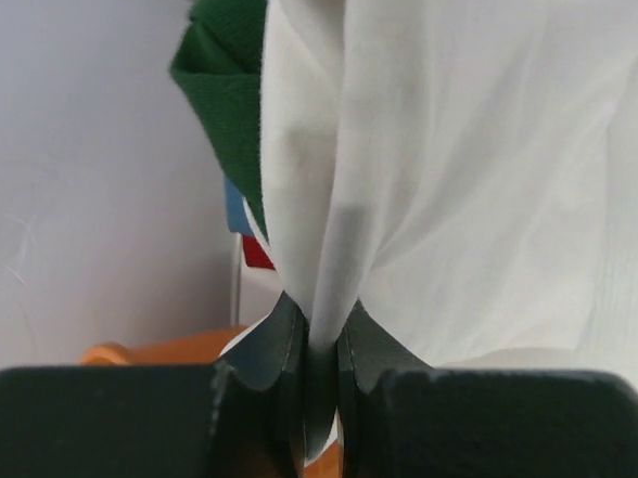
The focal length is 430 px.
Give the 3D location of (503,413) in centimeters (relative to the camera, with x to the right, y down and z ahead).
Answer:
(1.4, 1.3, 3.1)

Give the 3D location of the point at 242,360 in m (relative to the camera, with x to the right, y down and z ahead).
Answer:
(-0.014, 0.022, 0.079)

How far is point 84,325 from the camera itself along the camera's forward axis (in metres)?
0.42

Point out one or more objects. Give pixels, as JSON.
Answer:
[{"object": "cream cloth", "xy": [456, 167]}]

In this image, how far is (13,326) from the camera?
0.37m

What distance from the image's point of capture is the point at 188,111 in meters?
0.48

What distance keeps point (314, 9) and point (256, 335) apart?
0.08 metres

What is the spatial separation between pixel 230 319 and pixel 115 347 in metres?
0.25

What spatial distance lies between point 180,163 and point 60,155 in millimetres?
124

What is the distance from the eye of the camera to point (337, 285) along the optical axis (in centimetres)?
10.2

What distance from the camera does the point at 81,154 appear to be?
1.301 feet

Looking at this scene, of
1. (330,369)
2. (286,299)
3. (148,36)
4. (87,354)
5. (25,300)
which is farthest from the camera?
(148,36)

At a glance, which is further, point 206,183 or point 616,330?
point 206,183

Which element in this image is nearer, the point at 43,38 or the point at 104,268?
the point at 43,38

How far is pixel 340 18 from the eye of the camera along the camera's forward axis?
0.11 meters

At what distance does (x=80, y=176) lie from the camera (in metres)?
0.40

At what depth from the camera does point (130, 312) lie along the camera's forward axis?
45.9 centimetres

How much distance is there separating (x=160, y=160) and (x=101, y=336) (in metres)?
0.19
